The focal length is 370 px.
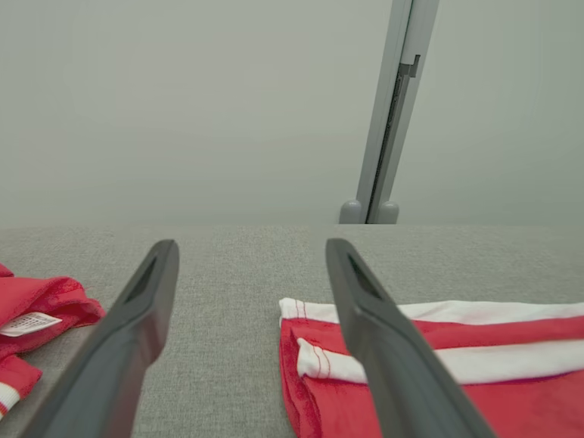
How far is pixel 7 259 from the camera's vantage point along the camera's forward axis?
11.99 inches

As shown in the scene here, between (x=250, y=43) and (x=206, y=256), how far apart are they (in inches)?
15.63

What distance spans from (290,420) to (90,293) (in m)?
0.17

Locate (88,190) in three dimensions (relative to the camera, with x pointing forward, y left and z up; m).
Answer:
(0.649, 0.371, 0.052)

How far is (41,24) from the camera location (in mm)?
516

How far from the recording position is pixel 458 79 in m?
0.65

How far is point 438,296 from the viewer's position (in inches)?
11.42

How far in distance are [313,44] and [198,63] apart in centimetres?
18.3

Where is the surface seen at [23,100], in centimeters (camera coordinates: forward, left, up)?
(56.1, 43.1, 19.1)

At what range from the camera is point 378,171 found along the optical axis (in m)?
0.73

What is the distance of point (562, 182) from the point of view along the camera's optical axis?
76.3cm

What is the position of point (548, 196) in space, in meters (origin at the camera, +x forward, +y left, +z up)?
(0.776, -0.510, 0.045)

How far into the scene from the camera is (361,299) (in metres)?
0.09

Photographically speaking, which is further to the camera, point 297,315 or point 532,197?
point 532,197

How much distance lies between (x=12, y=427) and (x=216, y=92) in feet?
1.75

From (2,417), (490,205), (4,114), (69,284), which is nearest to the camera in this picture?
(2,417)

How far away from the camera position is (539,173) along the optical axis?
0.75m

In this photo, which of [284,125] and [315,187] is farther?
[315,187]

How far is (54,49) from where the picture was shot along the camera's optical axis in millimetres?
535

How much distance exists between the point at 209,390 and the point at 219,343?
34 mm

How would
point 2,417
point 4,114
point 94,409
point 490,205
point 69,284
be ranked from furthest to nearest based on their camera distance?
point 490,205
point 4,114
point 69,284
point 2,417
point 94,409

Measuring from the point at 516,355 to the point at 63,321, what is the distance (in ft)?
0.89
